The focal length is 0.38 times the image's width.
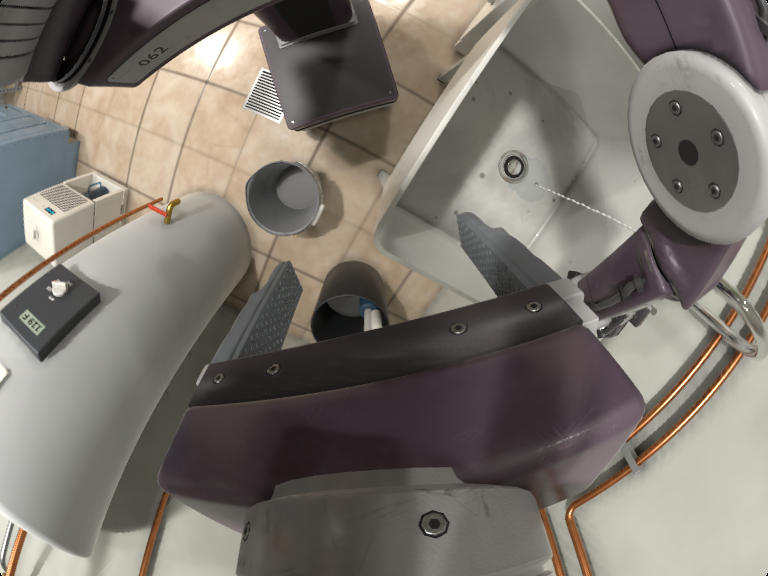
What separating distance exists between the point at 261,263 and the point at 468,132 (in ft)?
3.697

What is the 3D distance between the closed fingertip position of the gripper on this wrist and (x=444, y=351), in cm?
12.8

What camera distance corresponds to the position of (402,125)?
1.065 meters

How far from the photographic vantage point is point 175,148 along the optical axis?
3.328 feet

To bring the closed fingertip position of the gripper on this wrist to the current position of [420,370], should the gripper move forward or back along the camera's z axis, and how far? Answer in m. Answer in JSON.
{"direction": "back", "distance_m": 0.124}

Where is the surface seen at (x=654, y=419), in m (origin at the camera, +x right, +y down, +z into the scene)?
(0.535, 0.260, 0.347)

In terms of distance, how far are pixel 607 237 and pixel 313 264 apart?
1202 mm

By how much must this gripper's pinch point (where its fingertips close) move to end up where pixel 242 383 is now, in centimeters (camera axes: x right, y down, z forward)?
(-3.4, 4.9, -11.3)

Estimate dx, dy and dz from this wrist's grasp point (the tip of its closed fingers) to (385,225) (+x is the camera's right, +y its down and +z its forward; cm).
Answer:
(0.8, -9.0, 32.8)

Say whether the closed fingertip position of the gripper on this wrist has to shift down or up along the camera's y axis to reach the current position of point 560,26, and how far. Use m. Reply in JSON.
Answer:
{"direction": "up", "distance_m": 0.460}

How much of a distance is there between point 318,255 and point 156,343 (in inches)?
33.79

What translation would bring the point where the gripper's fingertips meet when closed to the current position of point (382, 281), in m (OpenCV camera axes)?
(-0.002, -0.009, 1.201)

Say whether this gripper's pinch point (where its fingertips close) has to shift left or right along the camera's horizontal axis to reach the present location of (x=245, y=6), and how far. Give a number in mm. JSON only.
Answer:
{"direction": "left", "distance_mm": 124}

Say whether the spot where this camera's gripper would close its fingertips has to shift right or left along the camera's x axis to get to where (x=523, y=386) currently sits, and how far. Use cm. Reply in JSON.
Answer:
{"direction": "right", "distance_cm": 3.2}

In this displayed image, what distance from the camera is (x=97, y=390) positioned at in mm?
365

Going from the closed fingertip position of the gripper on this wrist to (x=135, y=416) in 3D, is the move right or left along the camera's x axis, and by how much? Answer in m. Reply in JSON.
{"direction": "left", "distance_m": 0.610}

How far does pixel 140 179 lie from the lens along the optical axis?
3.466ft

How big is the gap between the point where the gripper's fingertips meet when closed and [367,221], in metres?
1.123

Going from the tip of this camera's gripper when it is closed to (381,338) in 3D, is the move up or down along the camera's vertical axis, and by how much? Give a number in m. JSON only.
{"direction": "down", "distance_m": 0.035}

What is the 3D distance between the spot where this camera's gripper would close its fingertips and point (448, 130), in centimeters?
57.2
